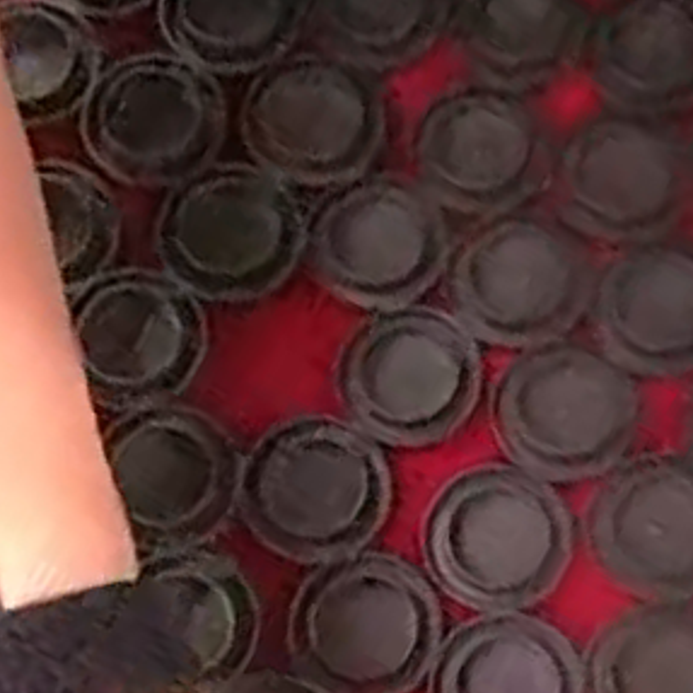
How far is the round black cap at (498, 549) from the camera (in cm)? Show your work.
Edge pixels: (424, 538), (573, 538)
Actual size: about 3.3 cm
Apparent size = 573 - 424 = 149 px
Focal length: about 1430 px
Depth = focal length * actual size / apparent size = 1430 * 3.3 / 149 = 31.7 cm
